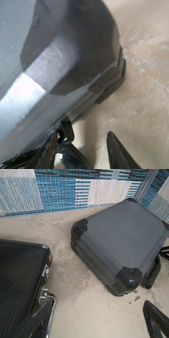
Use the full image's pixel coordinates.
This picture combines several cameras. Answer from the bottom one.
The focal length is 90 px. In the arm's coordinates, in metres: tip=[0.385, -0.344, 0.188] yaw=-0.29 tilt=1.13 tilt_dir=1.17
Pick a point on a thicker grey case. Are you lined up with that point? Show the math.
Thicker grey case: pixel (124, 239)
Going straight down, the gripper lands at: (81, 317)
Error right in the image: about 0.091 m
Error up in the image: about 0.165 m
Image right, in the arm's axes = (cos(yaw), sin(yaw)) = (cos(-0.29), sin(-0.29)) = (0.958, -0.286)
Image up, in the arm's axes = (-sin(yaw), cos(yaw)) = (0.286, 0.958)
Move = error right * image right + error up * image up = 0.091 * (0.958, -0.286) + 0.165 * (0.286, 0.958) = (0.134, 0.132) m
Goal = tip + move = (0.385, -0.344) + (0.134, 0.132) = (0.519, -0.212) m
Distance to move = sqrt(0.134^2 + 0.132^2) = 0.188 m
Lined up (within 0.02 m)? 0.188 >= 0.02, so no
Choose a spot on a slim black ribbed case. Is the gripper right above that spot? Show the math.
Slim black ribbed case: pixel (3, 271)
Going straight down, the gripper lands at: (81, 317)
Error right in the image: about -0.160 m
Error up in the image: about 0.061 m
Image right, in the arm's axes = (cos(yaw), sin(yaw)) = (cos(-0.29), sin(-0.29)) = (0.958, -0.286)
Image up, in the arm's axes = (-sin(yaw), cos(yaw)) = (0.286, 0.958)
Move = error right * image right + error up * image up = -0.160 * (0.958, -0.286) + 0.061 * (0.286, 0.958) = (-0.136, 0.104) m
Goal = tip + move = (0.385, -0.344) + (-0.136, 0.104) = (0.249, -0.240) m
Distance to move = sqrt((-0.136)^2 + 0.104^2) = 0.171 m
Lined up (within 0.02 m)? 0.171 >= 0.02, so no
